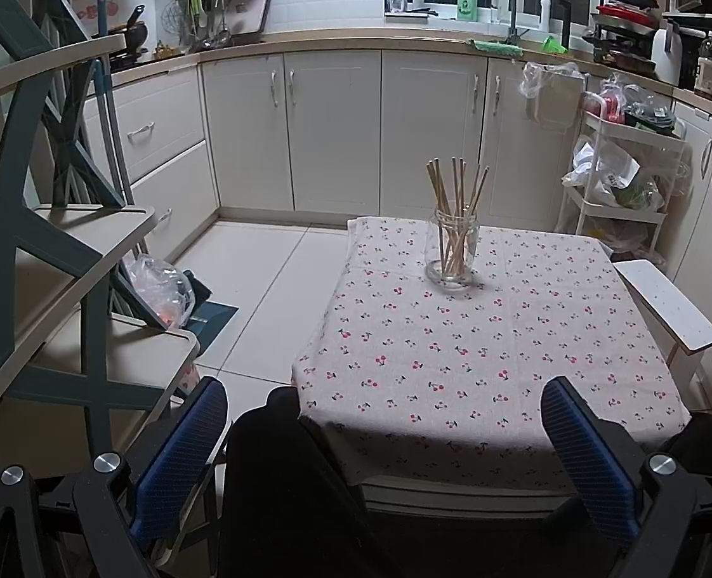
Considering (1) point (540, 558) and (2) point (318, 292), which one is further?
(2) point (318, 292)

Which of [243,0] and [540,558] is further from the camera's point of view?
[243,0]

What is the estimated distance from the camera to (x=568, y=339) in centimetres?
51.8

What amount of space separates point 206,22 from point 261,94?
0.70 meters

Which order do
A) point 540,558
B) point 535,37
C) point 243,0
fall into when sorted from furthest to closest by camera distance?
1. point 243,0
2. point 535,37
3. point 540,558

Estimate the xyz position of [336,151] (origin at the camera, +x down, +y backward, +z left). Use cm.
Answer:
(-53.9, -147.9, 8.3)

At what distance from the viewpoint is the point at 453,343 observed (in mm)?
529

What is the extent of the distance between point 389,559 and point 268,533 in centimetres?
12.5

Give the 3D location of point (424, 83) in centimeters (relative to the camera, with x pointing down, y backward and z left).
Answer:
(-72.9, -123.8, -23.4)

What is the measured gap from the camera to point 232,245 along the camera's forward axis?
1.60 m

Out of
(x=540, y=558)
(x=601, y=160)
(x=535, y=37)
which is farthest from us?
(x=535, y=37)

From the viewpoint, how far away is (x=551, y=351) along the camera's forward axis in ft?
1.65

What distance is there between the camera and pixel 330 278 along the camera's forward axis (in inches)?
55.26

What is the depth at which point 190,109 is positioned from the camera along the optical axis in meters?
1.36

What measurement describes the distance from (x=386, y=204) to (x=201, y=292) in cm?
83.3

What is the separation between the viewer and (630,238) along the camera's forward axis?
119.2 centimetres

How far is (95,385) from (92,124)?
922 mm

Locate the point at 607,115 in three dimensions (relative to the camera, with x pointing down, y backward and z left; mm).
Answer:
(-532, -935, -770)

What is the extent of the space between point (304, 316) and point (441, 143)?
31.46 inches

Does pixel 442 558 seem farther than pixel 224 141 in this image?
No

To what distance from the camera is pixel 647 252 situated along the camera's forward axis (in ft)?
3.83

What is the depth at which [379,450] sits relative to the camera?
0.44 m

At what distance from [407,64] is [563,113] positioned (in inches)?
22.41
